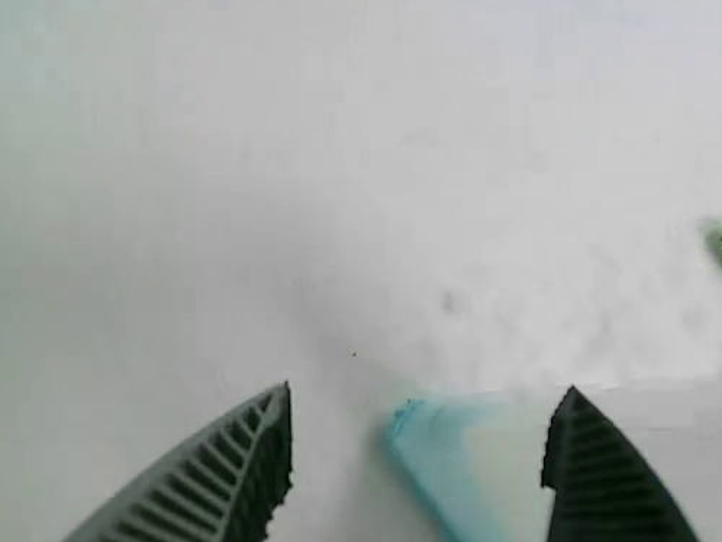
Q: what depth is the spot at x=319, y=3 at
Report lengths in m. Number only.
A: 0.272
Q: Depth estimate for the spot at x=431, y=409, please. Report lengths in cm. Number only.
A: 27.0
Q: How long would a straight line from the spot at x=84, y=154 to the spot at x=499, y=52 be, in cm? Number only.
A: 17.6
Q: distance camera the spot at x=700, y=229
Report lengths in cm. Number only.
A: 27.4
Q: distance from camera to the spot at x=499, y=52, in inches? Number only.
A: 10.8
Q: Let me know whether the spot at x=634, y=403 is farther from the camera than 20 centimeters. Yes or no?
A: yes
